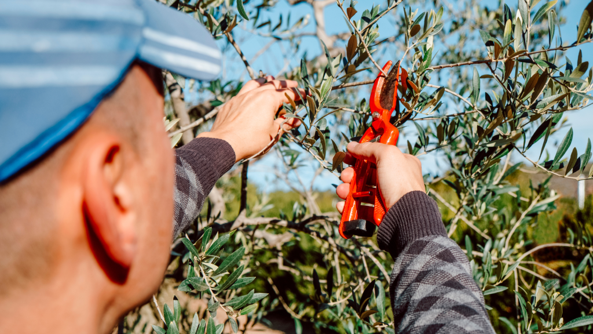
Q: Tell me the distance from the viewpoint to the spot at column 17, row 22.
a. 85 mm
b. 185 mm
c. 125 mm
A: b
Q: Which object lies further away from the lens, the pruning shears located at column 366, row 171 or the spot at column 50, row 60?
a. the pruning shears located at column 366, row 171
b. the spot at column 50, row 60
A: a
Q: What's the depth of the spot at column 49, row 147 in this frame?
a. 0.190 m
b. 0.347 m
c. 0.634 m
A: a
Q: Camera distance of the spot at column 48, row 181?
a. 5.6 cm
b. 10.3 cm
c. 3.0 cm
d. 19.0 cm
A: d
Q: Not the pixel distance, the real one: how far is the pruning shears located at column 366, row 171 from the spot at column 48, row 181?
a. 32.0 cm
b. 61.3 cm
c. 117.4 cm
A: a
